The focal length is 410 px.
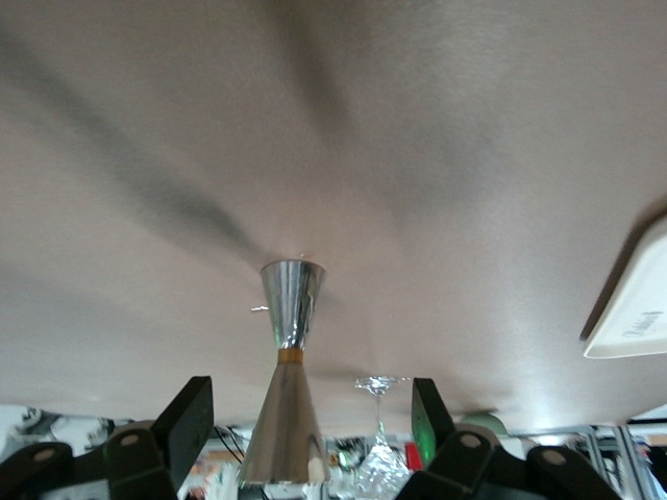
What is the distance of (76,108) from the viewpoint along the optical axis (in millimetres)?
132

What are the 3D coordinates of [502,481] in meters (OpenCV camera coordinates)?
(0.042, 0.057, 0.101)

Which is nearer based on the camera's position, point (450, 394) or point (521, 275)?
point (521, 275)

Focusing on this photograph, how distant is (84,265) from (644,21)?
27.0 cm

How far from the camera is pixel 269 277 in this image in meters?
0.242

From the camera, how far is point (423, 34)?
112mm

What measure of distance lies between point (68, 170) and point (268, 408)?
139mm

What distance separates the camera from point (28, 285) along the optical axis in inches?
10.13

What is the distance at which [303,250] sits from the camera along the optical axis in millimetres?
224

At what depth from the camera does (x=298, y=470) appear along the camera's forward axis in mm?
181

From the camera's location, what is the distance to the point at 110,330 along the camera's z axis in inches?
13.58

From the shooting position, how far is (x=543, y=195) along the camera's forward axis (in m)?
0.182

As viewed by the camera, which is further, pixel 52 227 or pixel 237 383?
pixel 237 383

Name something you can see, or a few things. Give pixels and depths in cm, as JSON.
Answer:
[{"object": "jigger", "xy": [290, 384], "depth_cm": 21.0}]

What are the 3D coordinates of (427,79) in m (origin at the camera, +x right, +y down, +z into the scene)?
(0.028, -0.054, 0.125)

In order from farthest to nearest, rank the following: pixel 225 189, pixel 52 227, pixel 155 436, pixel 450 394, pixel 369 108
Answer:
pixel 450 394, pixel 52 227, pixel 225 189, pixel 369 108, pixel 155 436

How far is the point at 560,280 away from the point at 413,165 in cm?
17.0

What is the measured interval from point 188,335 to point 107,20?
0.984ft
